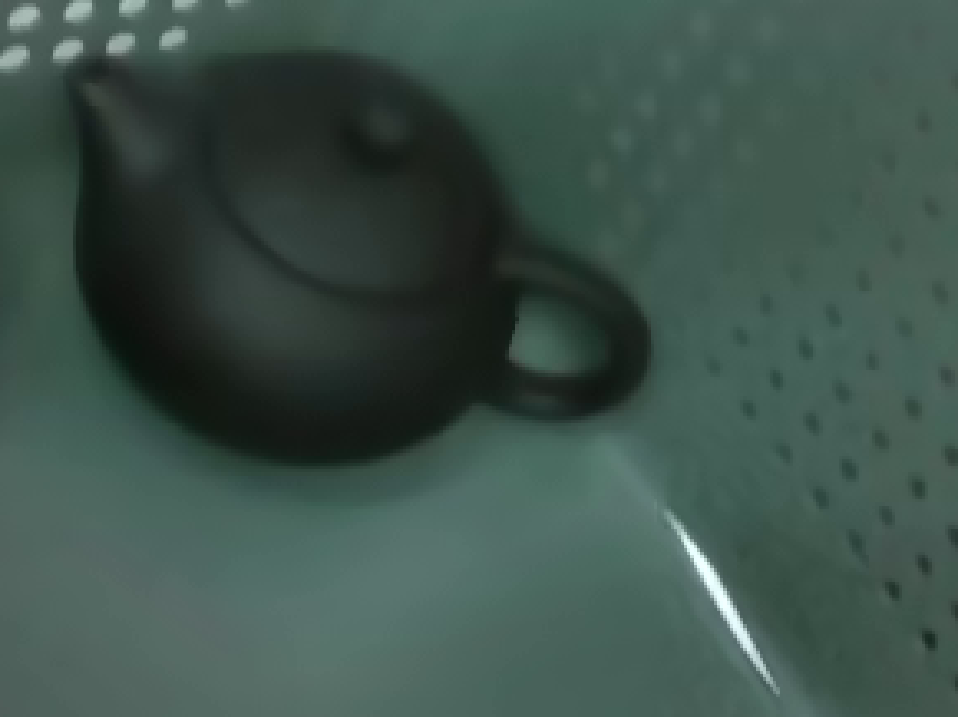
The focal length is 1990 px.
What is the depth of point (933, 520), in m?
0.330
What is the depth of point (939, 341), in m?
0.318
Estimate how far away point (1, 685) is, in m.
0.315
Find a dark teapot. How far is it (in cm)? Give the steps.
Location: (315, 259)
Opposite edges: (77, 266), (549, 248)
Size in the image = √((549 − 77)² + (266 − 248)²) = 472 px
Real size ≈ 8.4 cm
Depth = focal length × real size / size in the image = 1990 × 8.4 / 472 = 35.4 cm
